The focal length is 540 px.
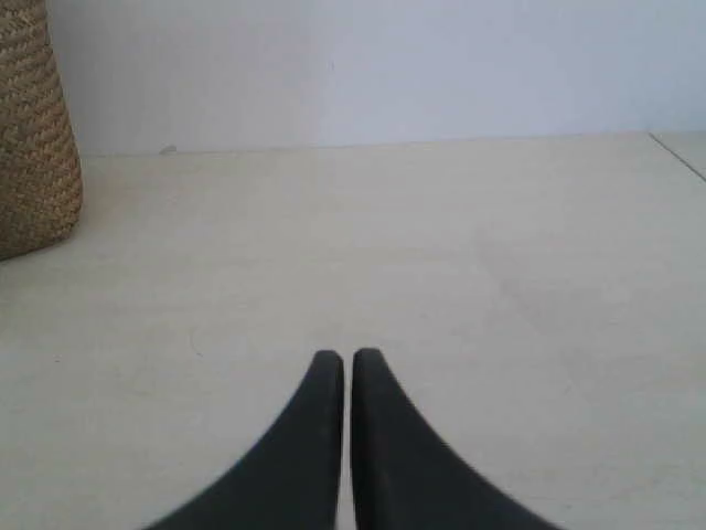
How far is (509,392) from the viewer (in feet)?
1.080

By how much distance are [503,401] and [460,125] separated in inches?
15.95

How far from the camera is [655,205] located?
0.506m

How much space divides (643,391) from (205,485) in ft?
0.836

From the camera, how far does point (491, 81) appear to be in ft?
2.044

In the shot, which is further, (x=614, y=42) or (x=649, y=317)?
(x=614, y=42)

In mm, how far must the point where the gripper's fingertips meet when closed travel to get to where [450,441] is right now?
206

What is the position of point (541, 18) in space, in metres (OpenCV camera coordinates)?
(0.203, -0.237, 0.586)

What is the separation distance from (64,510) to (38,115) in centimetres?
31.5

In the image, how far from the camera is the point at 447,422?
0.313 m

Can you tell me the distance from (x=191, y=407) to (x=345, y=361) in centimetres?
25.7

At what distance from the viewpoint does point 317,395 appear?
9.3 cm

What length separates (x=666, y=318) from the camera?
0.377 meters

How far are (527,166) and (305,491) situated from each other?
0.573 m

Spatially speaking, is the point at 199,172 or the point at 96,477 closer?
the point at 96,477

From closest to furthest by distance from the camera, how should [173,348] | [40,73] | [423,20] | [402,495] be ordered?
[402,495] → [173,348] → [40,73] → [423,20]

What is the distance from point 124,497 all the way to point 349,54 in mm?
481

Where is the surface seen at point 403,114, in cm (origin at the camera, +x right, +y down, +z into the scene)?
(6.2, -14.9, 64.4)

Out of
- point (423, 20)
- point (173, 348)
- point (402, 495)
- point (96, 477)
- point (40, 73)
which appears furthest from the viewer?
point (423, 20)

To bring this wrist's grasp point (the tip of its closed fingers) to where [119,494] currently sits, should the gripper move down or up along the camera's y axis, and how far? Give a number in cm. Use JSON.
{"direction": "down", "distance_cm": 10.0}

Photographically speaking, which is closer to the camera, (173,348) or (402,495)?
(402,495)

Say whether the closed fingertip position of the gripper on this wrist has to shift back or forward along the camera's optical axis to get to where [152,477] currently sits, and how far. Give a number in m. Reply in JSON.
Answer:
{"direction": "forward", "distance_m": 0.174}

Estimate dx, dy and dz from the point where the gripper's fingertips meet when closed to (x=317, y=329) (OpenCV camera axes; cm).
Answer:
(-2.3, 3.1, 26.5)

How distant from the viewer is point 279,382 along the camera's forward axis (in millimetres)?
345

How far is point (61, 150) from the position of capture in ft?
1.576

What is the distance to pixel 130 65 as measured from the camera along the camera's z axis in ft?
1.995

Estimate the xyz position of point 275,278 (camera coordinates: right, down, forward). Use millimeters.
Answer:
(-61, 31, 440)
